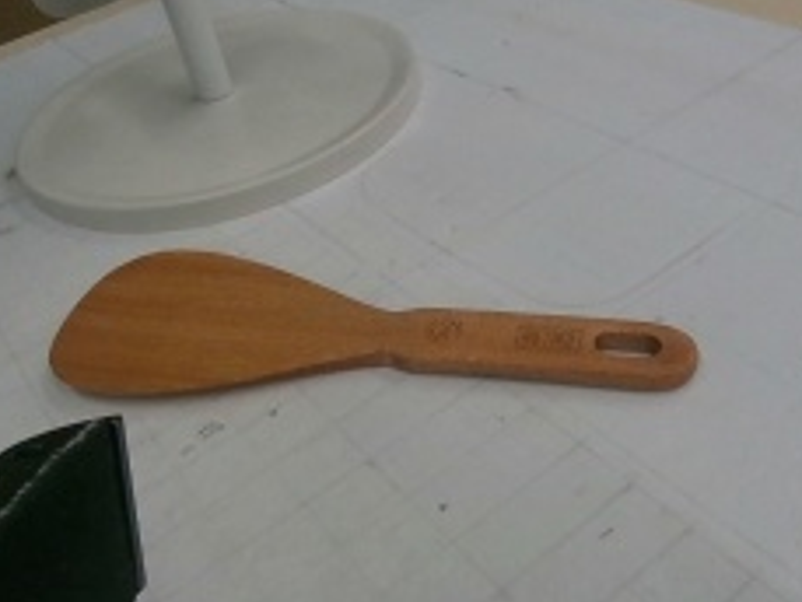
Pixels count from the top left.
longest side of the handle at (562, 351): 9.2 cm
distance between the wooden spatula at (197, 320) and the handle at (562, 351): 13.0 cm
distant one of the handle at (562, 351), the wooden spatula at (197, 320): the wooden spatula
